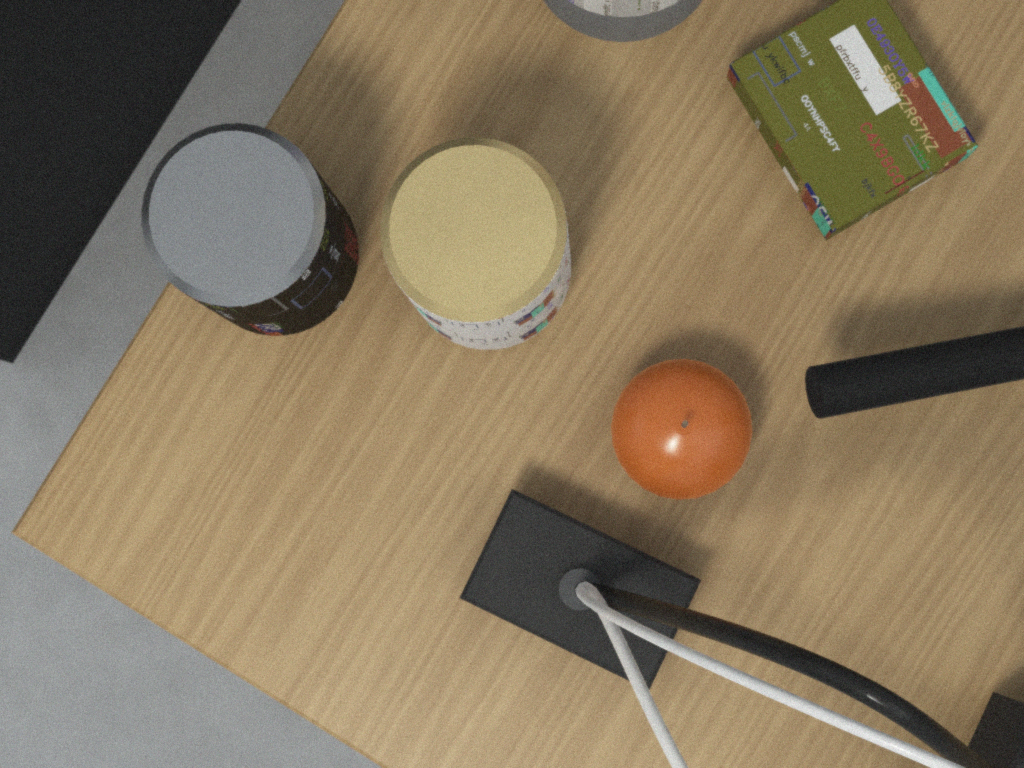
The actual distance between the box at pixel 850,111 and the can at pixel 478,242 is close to 8 inches.
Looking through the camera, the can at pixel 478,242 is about 28 inches away.
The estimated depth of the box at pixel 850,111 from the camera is 32 inches.
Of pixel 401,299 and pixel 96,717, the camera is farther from pixel 96,717.
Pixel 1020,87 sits 32 inches from the camera.
